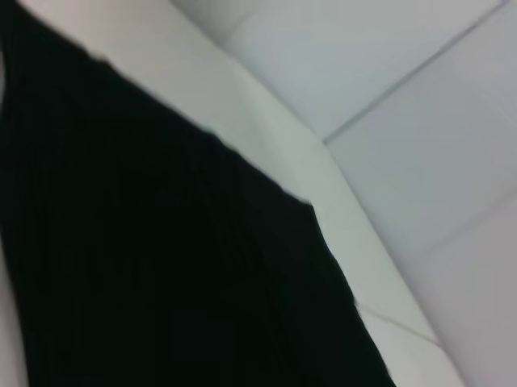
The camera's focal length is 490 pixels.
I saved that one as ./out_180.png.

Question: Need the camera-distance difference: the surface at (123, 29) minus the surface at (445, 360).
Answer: approx. -23.5 cm

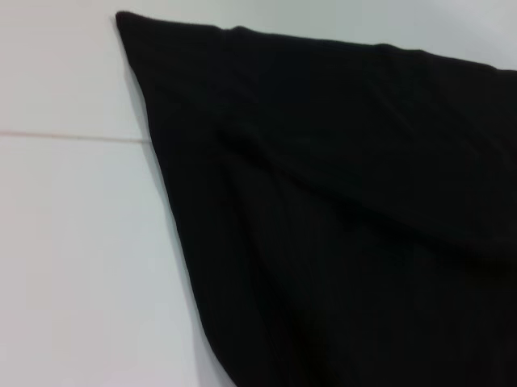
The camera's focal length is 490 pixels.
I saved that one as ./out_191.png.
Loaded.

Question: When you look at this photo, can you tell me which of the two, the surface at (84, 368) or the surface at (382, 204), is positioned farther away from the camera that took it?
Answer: the surface at (382, 204)

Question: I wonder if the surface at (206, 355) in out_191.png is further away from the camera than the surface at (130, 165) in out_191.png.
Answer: nope

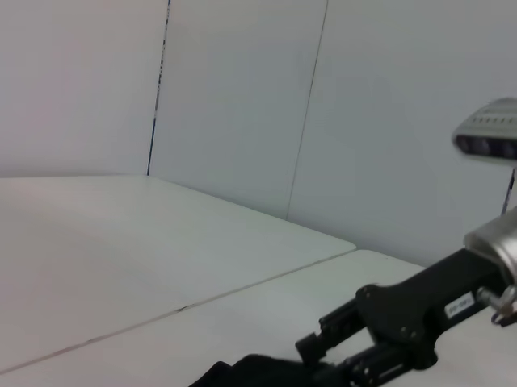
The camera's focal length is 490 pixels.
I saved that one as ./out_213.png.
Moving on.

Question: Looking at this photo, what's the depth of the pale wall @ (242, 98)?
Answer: approx. 105.3 cm

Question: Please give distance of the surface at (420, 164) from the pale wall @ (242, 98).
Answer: approx. 40.1 cm

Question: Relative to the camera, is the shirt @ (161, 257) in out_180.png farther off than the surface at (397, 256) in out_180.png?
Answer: nope

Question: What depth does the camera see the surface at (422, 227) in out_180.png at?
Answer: approx. 109.9 cm

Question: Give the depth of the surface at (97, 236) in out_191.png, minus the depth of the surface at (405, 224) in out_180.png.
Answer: -87.9 cm

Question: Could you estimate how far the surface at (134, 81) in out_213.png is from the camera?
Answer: approx. 112.6 cm

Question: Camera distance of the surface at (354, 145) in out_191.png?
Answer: approx. 37.5 cm

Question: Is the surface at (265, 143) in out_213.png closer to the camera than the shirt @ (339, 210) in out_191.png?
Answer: nope

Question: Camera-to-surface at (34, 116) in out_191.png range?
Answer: approx. 29.9 cm

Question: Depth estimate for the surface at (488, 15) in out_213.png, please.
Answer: approx. 77.7 cm

